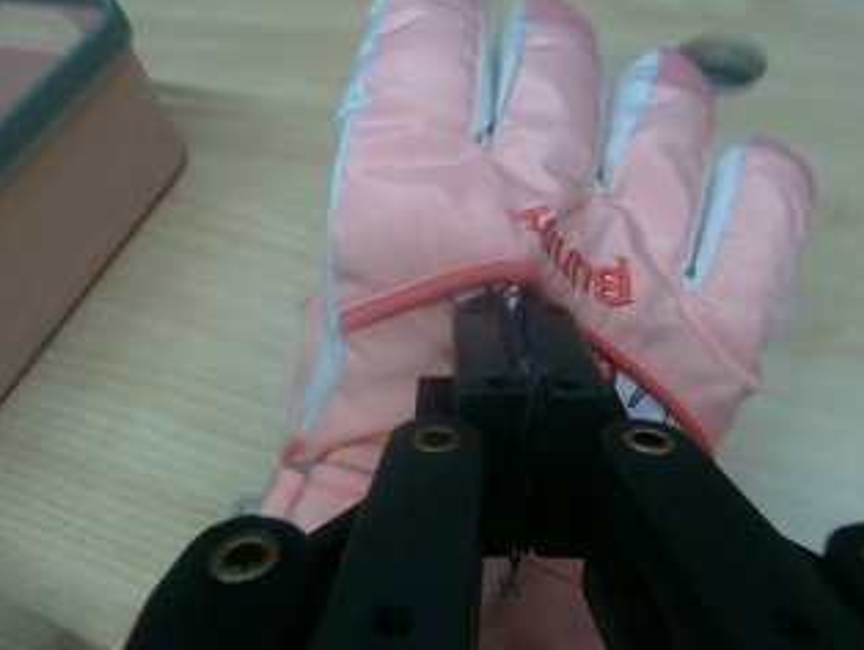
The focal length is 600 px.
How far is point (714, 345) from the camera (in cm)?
13.0
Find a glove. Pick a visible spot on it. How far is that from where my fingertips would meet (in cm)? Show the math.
Where the fingertips would meet: pixel (494, 353), depth ≈ 11.2 cm
Glove: pixel (507, 185), depth ≈ 12.7 cm
Forward = object depth − fingertip depth = 12.7 − 11.2 = 1.5 cm
Right of the fingertips ≈ 0.4 cm
Down from the fingertips ≈ -3.5 cm
Total distance = √(forward² + right² + down²) = √(1.5² + 0.4² + (-3.5)²) = 3.8 cm
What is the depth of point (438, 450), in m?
0.070
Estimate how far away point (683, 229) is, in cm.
14.3
